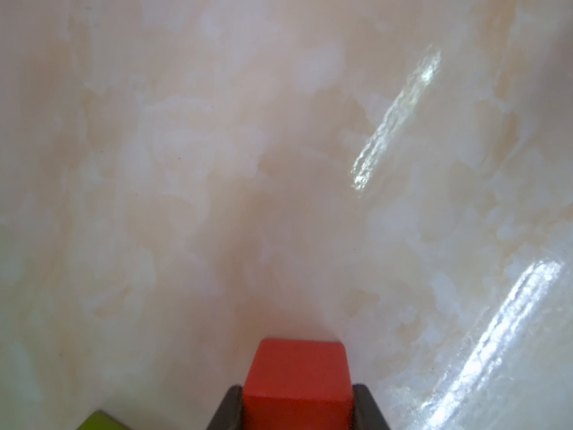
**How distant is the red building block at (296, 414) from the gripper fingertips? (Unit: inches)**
I'd put it at 0.6 in.

